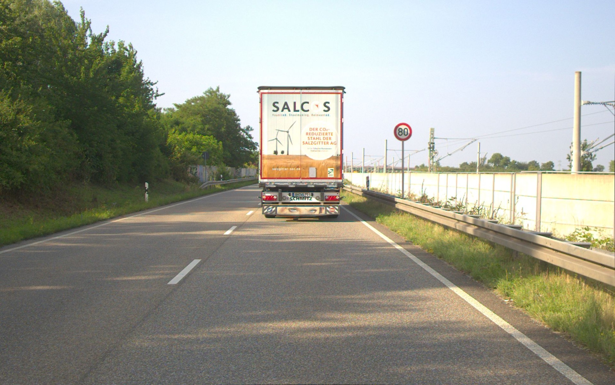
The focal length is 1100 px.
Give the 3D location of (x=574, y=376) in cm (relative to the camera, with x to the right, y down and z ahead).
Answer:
(208, 144, 848)

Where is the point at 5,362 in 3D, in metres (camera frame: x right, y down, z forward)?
(-2.39, 1.37, 8.74)

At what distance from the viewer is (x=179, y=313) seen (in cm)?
1185

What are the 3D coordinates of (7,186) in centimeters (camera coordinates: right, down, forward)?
(-943, -7, 3474)

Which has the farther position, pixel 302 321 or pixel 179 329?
pixel 302 321

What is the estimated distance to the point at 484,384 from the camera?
8.12 meters

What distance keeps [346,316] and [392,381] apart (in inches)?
144

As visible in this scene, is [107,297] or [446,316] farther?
[107,297]

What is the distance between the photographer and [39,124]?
125ft

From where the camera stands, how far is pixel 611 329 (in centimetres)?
1029

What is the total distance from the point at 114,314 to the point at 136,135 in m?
58.6

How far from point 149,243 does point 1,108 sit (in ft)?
48.6

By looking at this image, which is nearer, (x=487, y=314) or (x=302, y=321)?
(x=302, y=321)

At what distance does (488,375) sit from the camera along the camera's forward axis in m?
8.44

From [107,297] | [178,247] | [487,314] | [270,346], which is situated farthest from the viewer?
[178,247]

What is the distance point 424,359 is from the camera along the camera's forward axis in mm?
9223

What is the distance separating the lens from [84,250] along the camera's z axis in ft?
69.7

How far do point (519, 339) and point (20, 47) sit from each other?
34976 millimetres

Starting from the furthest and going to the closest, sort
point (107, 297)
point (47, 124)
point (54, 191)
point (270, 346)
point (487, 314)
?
point (54, 191)
point (47, 124)
point (107, 297)
point (487, 314)
point (270, 346)

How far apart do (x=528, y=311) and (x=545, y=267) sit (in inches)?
122

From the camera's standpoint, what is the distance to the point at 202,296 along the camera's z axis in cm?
1346

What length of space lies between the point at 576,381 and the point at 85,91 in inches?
1941

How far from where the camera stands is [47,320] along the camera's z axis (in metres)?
11.3
